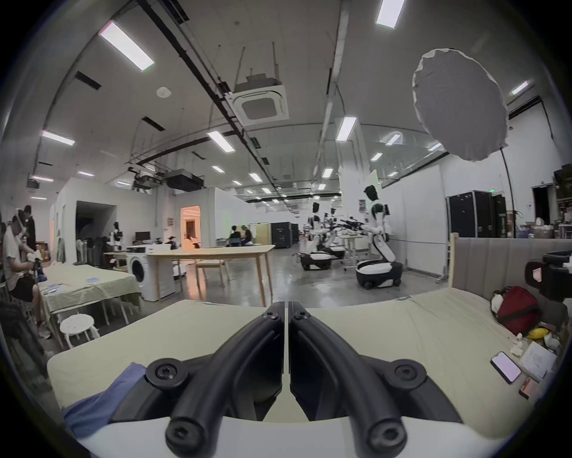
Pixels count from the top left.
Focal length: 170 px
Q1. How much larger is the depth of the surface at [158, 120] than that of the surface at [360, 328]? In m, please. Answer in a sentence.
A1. Measured from the camera, the surface at [158, 120] sits behind the surface at [360, 328] by 3.43m.

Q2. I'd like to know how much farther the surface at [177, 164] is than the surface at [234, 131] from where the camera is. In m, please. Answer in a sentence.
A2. Compared with the surface at [234, 131], the surface at [177, 164] is farther from the lens by 2.69m.

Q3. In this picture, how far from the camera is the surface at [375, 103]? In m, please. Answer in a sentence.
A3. Along the camera's viewing axis, the surface at [375, 103] is 4.24m out.

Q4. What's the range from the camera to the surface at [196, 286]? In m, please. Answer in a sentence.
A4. In camera coordinates, the surface at [196, 286] has a depth of 2.80m.

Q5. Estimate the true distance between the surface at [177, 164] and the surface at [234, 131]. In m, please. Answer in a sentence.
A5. The surface at [177, 164] and the surface at [234, 131] sit about 4.62m from each other.

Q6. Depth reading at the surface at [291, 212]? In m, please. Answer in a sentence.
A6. Judging by eye, the surface at [291, 212] is 8.40m from the camera.

